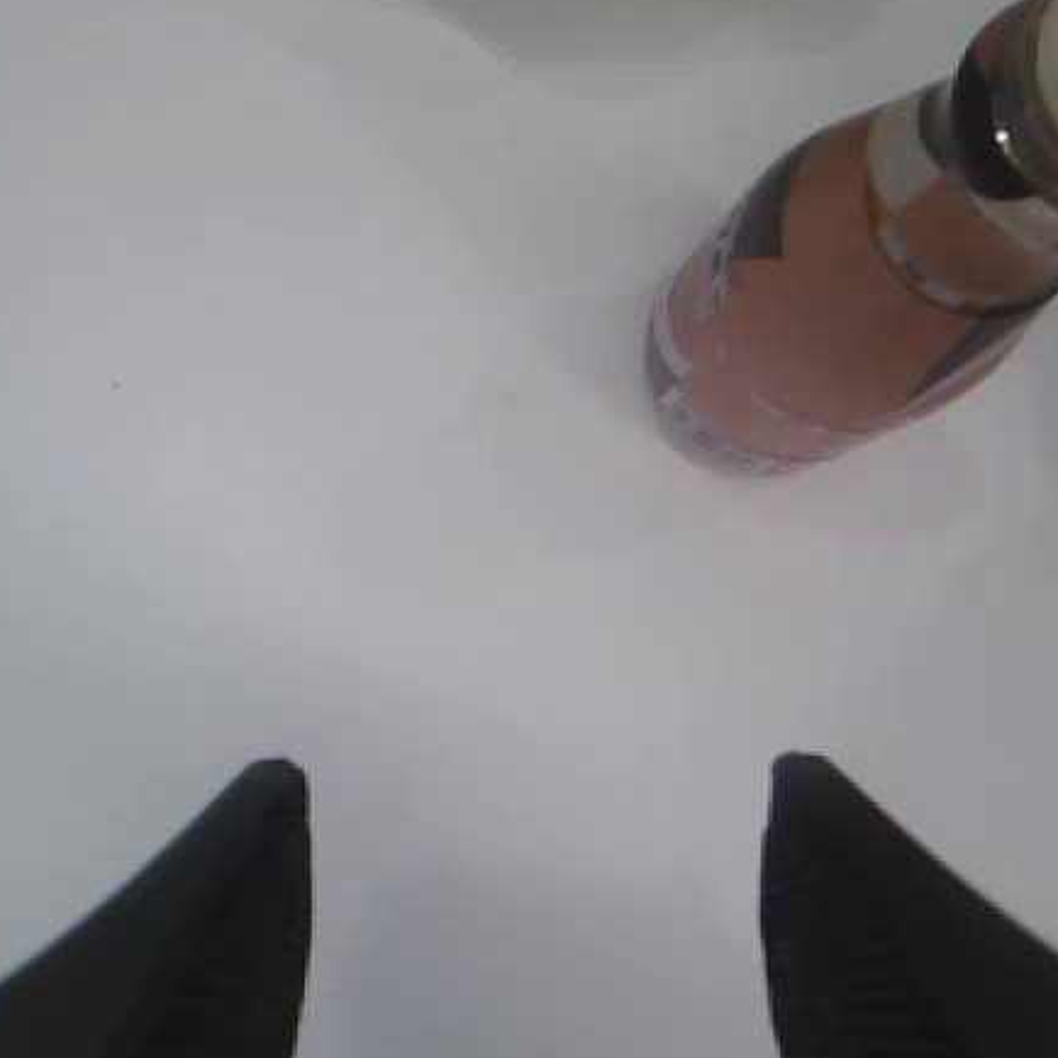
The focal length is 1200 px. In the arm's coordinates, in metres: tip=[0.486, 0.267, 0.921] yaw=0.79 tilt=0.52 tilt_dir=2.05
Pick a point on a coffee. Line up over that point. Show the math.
Coffee: pixel (859, 276)
Spot straight below the gripper: (413, 755)
Error right in the picture ≈ 0.063 m
Error up in the picture ≈ 0.082 m
Picture right, in the arm's axes = (cos(yaw), sin(yaw)) = (cos(0.79), sin(0.79)) = (0.704, 0.710)
Picture up, in the arm's axes = (-sin(yaw), cos(yaw)) = (-0.710, 0.704)
Move = error right · picture right + error up · picture up = 0.063 · (0.704, 0.710) + 0.082 · (-0.710, 0.704) = (-0.014, 0.102) m
Goal = tip + move = (0.486, 0.267) + (-0.014, 0.102) = (0.472, 0.369) m
Length of the move = √((-0.014)² + 0.102²) = 0.103 m
Lined up to begin with (within 0.02 m)? 0.103 ≥ 0.02, so no
